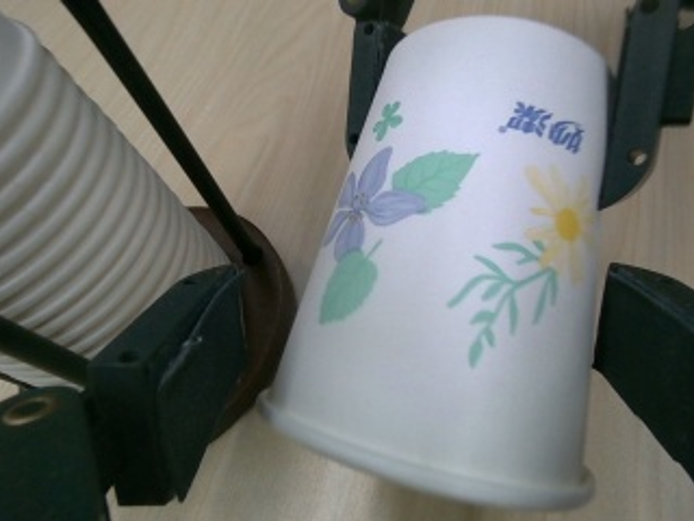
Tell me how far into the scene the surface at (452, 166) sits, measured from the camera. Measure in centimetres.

8.1 centimetres or so.

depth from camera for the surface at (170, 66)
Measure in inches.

The surface at (170, 66) sits about 12.1 inches away.

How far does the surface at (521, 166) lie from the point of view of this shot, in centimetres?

It's 7.9 centimetres away.

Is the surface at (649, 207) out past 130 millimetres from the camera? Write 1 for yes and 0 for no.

1

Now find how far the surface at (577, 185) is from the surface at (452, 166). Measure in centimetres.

approx 2.4 centimetres

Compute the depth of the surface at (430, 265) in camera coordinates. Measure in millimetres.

76 millimetres.

